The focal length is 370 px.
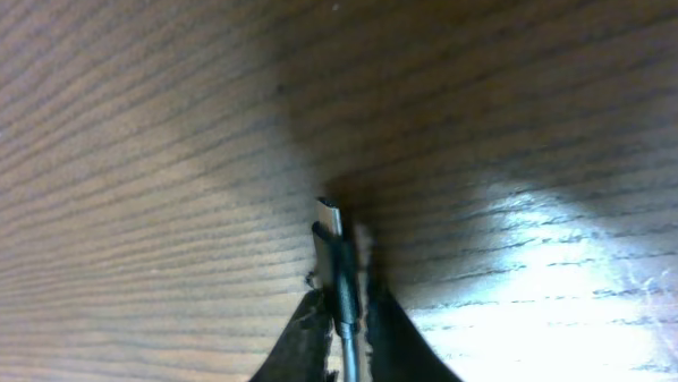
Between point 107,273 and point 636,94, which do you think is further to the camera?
point 107,273

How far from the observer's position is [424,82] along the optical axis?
6.5 centimetres

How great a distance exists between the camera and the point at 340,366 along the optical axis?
0.371ft

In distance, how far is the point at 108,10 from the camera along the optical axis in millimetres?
74

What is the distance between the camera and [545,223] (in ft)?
0.235

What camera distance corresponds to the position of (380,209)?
81mm

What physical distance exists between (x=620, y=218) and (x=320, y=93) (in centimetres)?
6.0

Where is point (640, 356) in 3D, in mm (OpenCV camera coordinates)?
(67, 37, 82)

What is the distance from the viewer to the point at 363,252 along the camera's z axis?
8.8 centimetres

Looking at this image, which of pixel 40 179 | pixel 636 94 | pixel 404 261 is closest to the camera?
pixel 636 94

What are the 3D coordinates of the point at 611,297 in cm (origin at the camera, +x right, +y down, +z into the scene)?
(5.6, 2.2, 7.6)

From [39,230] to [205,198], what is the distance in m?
0.075

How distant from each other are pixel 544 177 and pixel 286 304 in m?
0.075

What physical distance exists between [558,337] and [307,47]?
8.5cm

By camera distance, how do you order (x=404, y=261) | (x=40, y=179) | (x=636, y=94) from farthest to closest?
(x=40, y=179), (x=404, y=261), (x=636, y=94)

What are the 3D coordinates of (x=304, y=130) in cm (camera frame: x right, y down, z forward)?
(-0.7, -1.2, 7.6)

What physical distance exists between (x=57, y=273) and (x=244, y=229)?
92 mm

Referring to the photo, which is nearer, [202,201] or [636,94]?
[636,94]

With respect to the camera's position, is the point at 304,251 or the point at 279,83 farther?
the point at 304,251

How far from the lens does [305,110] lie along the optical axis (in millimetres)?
74

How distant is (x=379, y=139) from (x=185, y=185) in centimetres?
5.2

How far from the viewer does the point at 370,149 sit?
74mm

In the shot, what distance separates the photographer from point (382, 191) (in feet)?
0.257
